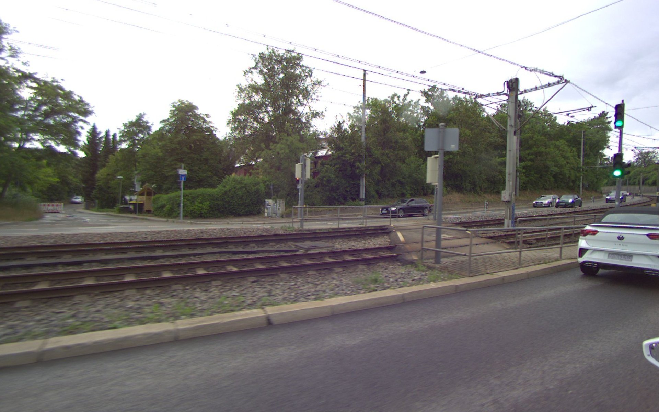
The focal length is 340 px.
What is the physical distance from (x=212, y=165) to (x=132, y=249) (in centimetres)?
2740

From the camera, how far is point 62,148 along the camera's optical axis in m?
30.5

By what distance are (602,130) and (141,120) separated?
87563 millimetres

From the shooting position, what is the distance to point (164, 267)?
7.07 m

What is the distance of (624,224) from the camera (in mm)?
6102

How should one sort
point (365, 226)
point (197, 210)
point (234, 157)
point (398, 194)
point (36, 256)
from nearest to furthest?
1. point (36, 256)
2. point (365, 226)
3. point (197, 210)
4. point (398, 194)
5. point (234, 157)

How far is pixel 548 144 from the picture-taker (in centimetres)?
5519

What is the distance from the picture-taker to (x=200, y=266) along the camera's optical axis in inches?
287

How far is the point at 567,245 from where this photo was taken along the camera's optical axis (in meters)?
6.80

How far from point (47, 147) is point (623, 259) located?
36.3m

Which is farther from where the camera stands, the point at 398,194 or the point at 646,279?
the point at 398,194

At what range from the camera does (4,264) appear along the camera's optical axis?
660 cm

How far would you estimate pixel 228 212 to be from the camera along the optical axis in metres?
29.4

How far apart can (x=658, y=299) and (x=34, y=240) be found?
14.5 metres

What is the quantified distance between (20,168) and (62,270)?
88.4 feet

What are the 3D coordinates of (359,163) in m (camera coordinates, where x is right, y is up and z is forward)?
(2.42, 3.77, 29.44)

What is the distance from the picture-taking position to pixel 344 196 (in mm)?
31093

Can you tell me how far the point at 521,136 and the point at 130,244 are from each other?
5321cm

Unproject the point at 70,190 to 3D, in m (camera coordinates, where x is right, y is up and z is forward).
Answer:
(-59.89, 3.92, 77.36)

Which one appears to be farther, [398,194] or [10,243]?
[398,194]

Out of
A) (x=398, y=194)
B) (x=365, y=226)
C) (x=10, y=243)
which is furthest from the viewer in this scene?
(x=398, y=194)

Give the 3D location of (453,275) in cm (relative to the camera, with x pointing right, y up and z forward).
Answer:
(236, -124, 655)

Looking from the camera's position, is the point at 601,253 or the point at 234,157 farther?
the point at 234,157
